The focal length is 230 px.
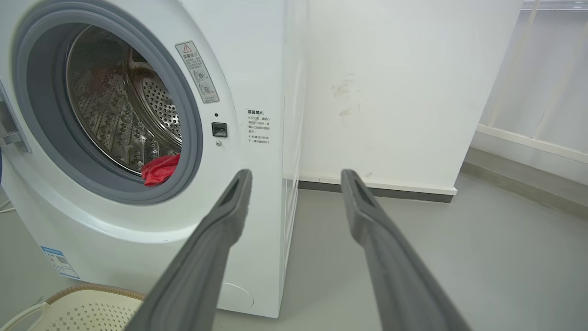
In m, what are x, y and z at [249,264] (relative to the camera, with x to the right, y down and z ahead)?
(-0.085, 0.200, 0.448)

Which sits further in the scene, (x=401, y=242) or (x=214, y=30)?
(x=214, y=30)

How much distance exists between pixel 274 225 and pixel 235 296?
247mm

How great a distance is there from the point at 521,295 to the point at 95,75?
135.1 centimetres

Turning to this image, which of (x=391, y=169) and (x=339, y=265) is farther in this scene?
(x=391, y=169)

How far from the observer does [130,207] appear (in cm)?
44.5

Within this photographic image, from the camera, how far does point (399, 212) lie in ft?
3.082

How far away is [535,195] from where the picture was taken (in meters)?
1.027

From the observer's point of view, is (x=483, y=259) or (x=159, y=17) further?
(x=483, y=259)

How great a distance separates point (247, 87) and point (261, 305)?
0.482 meters

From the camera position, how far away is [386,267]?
0.225 ft

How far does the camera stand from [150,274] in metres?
0.509

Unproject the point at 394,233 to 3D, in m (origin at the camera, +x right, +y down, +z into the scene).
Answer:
(0.035, 0.024, 0.076)

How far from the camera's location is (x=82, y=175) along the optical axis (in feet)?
1.396

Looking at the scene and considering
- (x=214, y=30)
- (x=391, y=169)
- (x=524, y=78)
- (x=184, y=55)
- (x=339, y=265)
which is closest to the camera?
(x=214, y=30)

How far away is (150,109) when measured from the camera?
77.5 centimetres

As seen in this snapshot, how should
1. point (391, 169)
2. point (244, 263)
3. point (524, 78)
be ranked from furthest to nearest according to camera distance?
point (524, 78) → point (391, 169) → point (244, 263)

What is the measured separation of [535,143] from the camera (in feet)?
3.709

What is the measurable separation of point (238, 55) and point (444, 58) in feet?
2.578

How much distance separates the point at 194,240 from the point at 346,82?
86.6cm

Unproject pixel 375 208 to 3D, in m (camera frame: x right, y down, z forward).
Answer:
(0.032, 0.017, 0.087)

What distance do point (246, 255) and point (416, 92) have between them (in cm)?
79.0

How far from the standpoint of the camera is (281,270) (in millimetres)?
479
